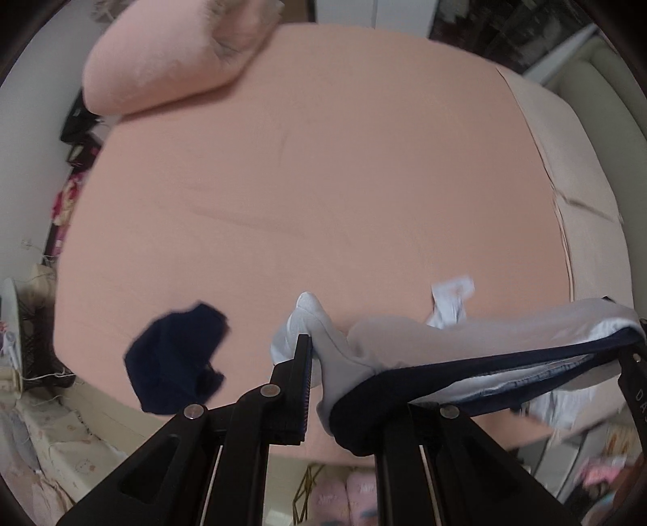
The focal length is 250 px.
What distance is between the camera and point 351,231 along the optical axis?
45.8 centimetres

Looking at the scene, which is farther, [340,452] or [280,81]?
[280,81]

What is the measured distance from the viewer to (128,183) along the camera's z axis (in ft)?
1.613

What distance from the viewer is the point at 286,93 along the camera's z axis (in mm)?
532

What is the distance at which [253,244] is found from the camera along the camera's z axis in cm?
45.7

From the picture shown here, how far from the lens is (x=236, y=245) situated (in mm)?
457

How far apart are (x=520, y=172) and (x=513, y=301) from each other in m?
0.379

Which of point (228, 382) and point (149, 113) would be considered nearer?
point (228, 382)

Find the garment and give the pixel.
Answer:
[464, 336]

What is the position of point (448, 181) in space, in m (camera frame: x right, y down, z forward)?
(0.290, -0.212, 0.476)

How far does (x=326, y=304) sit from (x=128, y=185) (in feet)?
1.980

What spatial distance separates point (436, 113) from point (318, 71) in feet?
1.187

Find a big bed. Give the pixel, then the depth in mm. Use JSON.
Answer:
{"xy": [307, 170], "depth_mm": 484}

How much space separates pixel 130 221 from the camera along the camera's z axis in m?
0.469

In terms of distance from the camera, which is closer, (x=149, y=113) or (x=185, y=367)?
(x=185, y=367)

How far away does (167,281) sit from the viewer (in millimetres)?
444

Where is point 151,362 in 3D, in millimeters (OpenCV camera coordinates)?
(-325, 169, 379)

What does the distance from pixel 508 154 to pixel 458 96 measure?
242mm

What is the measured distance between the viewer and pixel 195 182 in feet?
1.595
